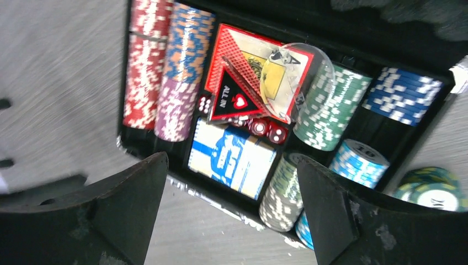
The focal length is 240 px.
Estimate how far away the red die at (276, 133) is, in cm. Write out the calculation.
Real size ≈ 1.9 cm
Edges: (268, 129), (285, 138)
Apparent size = sqrt((285 - 268)^2 + (138 - 129)^2) = 19 px
Depth = focal length * real size / apparent size = 240 * 1.9 / 19 = 24.0 cm
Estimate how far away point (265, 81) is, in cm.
21.5
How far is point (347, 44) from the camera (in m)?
0.17
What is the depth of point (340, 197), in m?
0.09
